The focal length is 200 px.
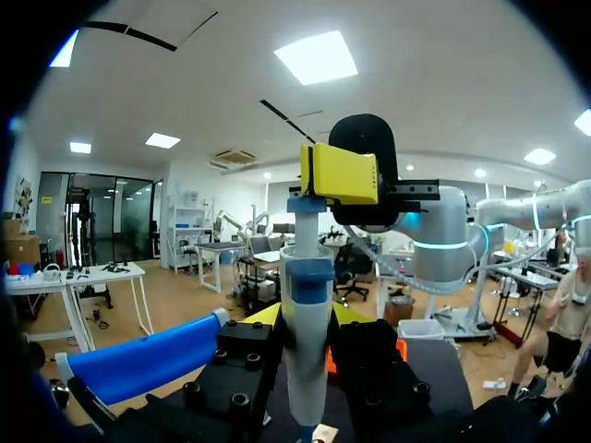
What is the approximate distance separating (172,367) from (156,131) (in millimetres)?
3604

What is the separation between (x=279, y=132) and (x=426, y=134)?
7.707ft

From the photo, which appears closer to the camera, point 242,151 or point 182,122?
point 182,122

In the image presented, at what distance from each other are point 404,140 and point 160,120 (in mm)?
3899

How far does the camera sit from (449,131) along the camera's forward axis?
2.029 meters

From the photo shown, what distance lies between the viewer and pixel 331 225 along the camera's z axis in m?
5.571

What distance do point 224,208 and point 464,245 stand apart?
5645 millimetres

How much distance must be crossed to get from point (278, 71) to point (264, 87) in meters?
0.315

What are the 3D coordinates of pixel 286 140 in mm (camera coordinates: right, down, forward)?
(-325, -1599, 3209)

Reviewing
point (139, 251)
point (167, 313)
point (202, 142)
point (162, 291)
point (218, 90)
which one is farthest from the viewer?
point (139, 251)

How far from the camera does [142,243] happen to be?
13.949ft

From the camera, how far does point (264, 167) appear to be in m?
4.571

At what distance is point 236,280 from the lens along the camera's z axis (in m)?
3.206

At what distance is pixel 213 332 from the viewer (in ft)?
0.819

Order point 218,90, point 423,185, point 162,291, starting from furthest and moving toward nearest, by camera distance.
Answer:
point 162,291
point 218,90
point 423,185

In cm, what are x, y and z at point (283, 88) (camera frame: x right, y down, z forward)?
(-23.0, -155.7, 171.4)

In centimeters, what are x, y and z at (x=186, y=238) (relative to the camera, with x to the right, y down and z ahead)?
(-280.2, 17.9, 401.8)

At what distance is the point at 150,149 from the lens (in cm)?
291.7

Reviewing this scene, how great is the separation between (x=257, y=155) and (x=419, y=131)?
3.244 meters

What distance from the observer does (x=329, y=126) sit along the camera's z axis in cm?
263.5

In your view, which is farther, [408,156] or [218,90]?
[408,156]

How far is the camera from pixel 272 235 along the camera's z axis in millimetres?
6146

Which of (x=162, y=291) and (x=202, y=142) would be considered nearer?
(x=162, y=291)
